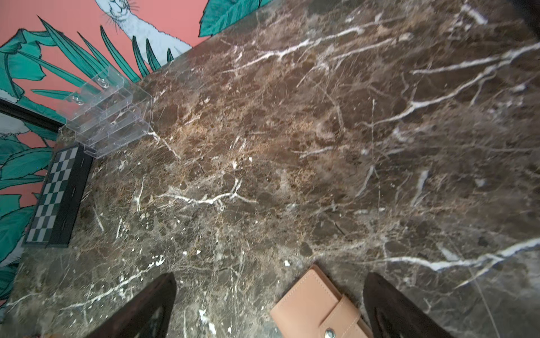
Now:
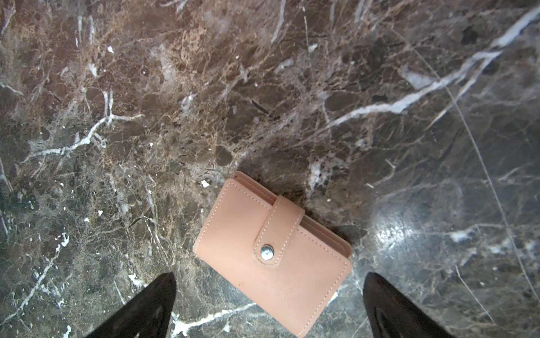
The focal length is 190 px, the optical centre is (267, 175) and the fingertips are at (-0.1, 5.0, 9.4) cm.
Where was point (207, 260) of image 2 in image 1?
[278, 325]
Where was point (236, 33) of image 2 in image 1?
[333, 182]
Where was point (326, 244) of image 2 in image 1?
out of view
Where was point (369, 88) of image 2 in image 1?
[416, 247]
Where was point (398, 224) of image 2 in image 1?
out of view
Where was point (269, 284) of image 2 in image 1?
out of view
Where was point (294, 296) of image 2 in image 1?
out of view
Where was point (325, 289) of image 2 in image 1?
out of view
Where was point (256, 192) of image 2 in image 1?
[327, 286]
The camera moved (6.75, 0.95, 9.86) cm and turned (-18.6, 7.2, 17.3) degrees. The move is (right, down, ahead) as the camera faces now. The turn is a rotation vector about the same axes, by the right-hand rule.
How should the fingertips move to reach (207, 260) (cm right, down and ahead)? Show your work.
In image 1: (278, 325)
Lens distortion: small
Without the rotation = (278, 325) rotated by (18.6, -7.2, -17.3) degrees = (283, 238)
Parallax in x = 283 - 207 = 76 px
Pixels from centre = 283 - 267 = 16 px
Depth = (focal length * move right - pixels from centre * move ahead) / parallax = (190 * 6.75 - 16 * 9.86) / 76 = (1282.5 - 157.76) / 76 = 1124.74 / 76 = 14.8 cm
Right of the camera ~ -4.7 cm
Down from the camera ~ 6.2 cm
Offset = (right, down, depth) - fingertips = (-4.7, 6.2, 14.8) - (-0.1, 5.0, 9.4) = (-4.6, 1.2, 5.4) cm
Between the fingers? no
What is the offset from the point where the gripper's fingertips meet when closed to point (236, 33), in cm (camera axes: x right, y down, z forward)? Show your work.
In image 1: (333, 182)
Lens distortion: small, but non-square pixels can throw off triangulation
Depth by eye ~ 14.6 cm
Right of the camera ~ -2.5 cm
Down from the camera ~ -10.3 cm
Offset = (right, down, depth) - fingertips = (-2.5, -10.3, 14.6) - (-0.1, 5.0, 9.4) = (-2.4, -15.3, 5.2) cm
Between the fingers? no
